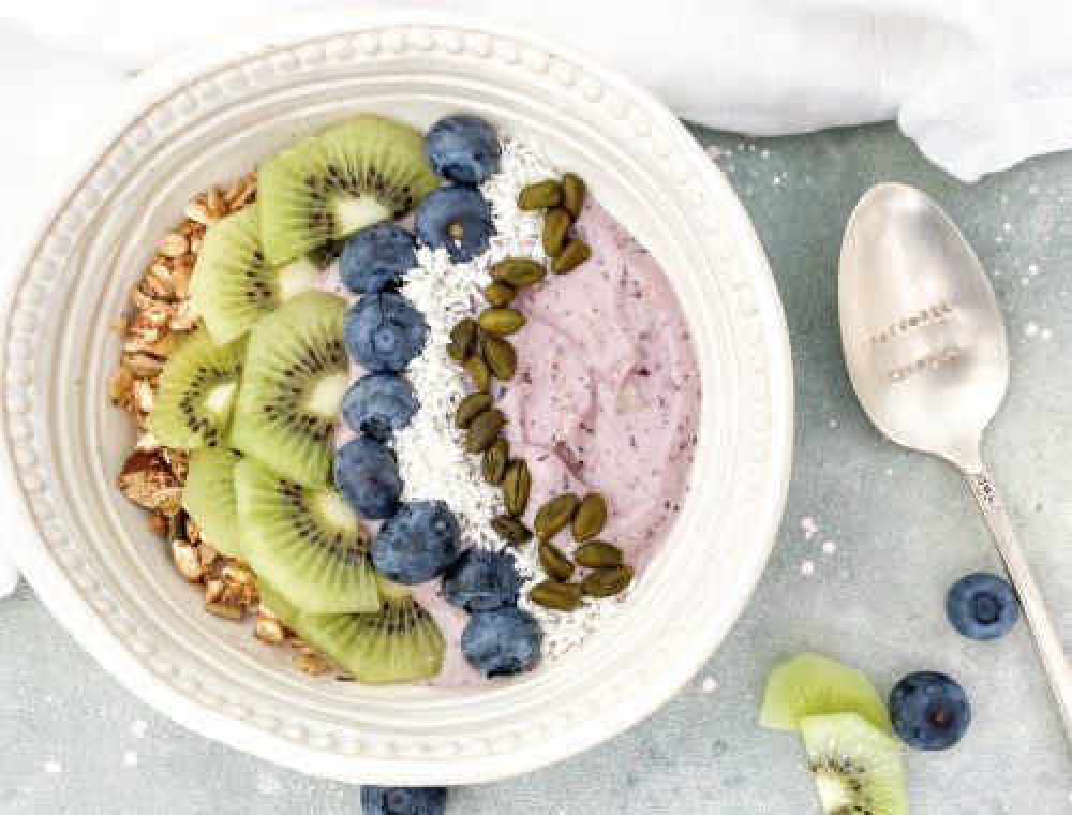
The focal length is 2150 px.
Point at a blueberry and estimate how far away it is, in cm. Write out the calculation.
Pixel: (417, 543)
Endpoints: (380, 571), (453, 513)
Size in the image = √((453 − 380)² + (571 − 513)²) = 93 px
Real size ≈ 1.9 cm
Distance = focal length × real size ÷ size in the image = 2150 × 1.9 ÷ 93 = 43.9 cm
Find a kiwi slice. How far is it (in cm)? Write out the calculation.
Pixel: (294, 387)
Endpoints: (284, 475), (307, 292)
Size in the image = √((307 − 284)² + (475 − 292)²) = 184 px
Real size ≈ 3.9 cm
Distance = focal length × real size ÷ size in the image = 2150 × 3.9 ÷ 184 = 45.6 cm
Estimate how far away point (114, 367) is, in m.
0.471
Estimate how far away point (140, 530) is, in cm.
46.9
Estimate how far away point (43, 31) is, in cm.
48.3
